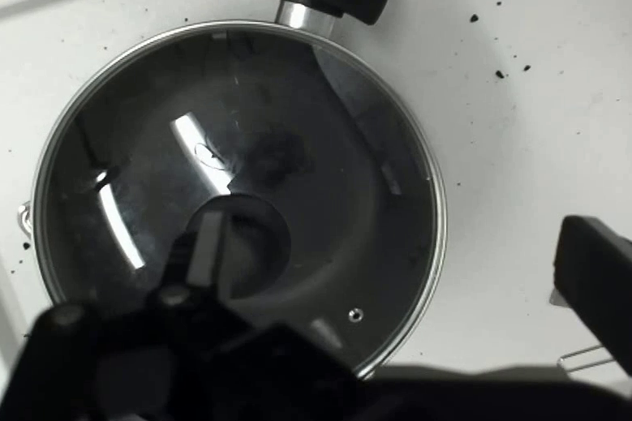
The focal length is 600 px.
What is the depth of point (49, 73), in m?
0.450
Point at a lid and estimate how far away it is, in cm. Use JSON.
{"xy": [240, 111], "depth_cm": 43.2}
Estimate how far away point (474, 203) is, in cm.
45.5
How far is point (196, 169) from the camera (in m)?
0.446
